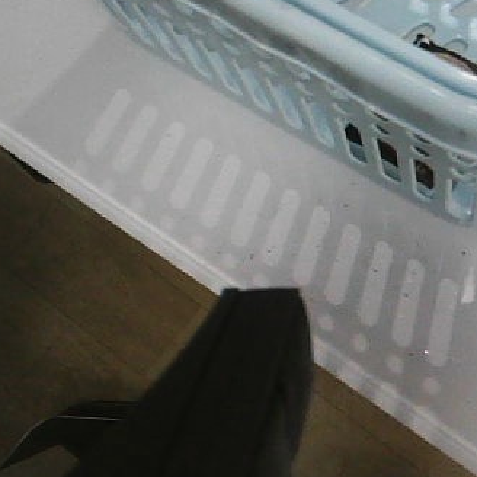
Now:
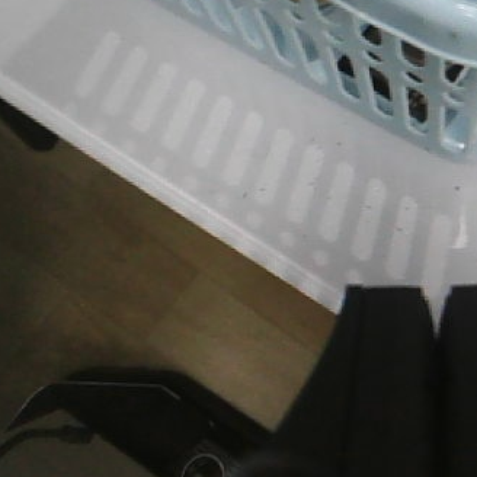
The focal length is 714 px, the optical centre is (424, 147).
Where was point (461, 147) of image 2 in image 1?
[469, 214]
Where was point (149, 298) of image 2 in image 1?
[149, 334]
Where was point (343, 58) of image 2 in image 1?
[351, 126]
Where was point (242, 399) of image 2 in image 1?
hidden
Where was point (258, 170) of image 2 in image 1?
[264, 231]
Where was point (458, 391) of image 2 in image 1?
on the gripper
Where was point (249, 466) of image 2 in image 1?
on the gripper
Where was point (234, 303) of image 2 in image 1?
hidden
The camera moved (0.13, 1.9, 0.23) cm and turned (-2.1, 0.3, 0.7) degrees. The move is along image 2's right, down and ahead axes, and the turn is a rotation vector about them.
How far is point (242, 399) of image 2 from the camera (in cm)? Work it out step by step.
In image 1: hidden, so can't triangulate
Depth ~ 110.1 cm
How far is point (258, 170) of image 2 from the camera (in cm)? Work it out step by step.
In image 1: (264, 231)
Lens distortion: small
Corrected for the turn = (264, 231) rotated by (2.1, -0.3, -0.7) degrees = (262, 207)
Disparity in y = 207 - 170 = 37 px
Pixels from centre = 207 - 147 = 60 px
Depth = (focal length * move down - pixels from centre * move ahead) / disparity = (714 * 1.9 - 60 * 0.23) / 37 = (1356.6 - 13.8) / 37 = 1342.8 / 37 = 36.3 cm
